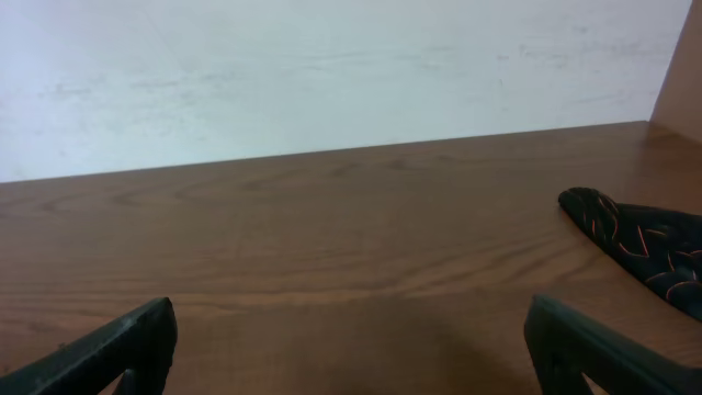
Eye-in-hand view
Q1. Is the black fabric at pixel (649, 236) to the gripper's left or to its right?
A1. From what I can see, right.

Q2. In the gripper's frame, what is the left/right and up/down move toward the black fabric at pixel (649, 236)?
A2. Shift 0.293 meters to the right and 0.107 meters down.

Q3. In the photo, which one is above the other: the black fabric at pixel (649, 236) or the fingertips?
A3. The black fabric at pixel (649, 236) appears above the fingertips in the photo.

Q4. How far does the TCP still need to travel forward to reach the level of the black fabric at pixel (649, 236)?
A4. About 0.226 meters along the axis.

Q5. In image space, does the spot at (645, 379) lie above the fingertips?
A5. No.

